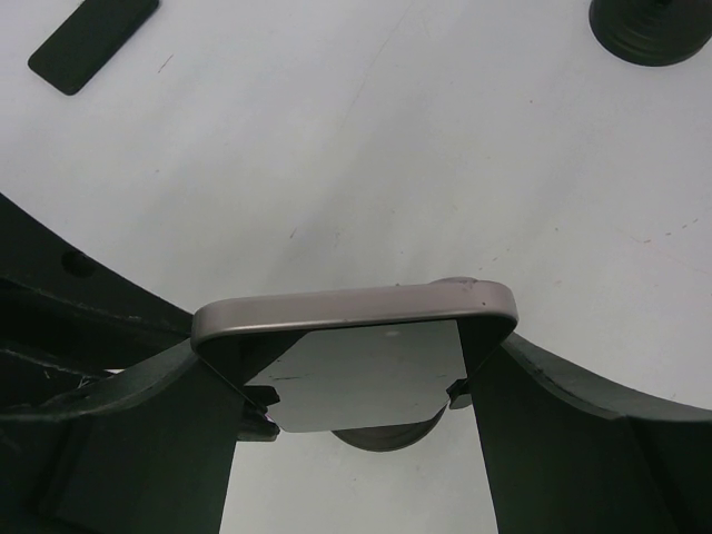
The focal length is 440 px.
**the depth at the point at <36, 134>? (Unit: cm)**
44.4 centimetres

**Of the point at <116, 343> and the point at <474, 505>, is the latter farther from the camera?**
yes

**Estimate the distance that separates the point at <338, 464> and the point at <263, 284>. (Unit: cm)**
16.2 centimetres

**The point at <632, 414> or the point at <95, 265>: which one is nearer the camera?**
the point at <632, 414>

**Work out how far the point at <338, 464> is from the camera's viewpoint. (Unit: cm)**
34.1 centimetres

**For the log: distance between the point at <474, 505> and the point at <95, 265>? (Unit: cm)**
31.3 centimetres

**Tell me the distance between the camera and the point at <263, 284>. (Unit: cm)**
38.3 centimetres

